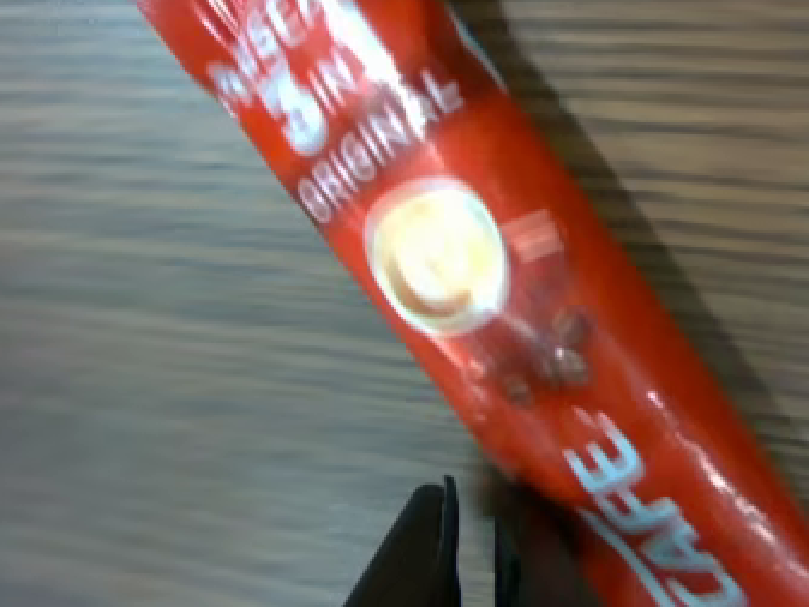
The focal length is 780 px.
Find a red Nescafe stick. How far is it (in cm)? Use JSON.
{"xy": [298, 13], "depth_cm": 8.3}
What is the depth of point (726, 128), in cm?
8.6
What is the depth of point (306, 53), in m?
0.084
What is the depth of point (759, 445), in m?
0.087
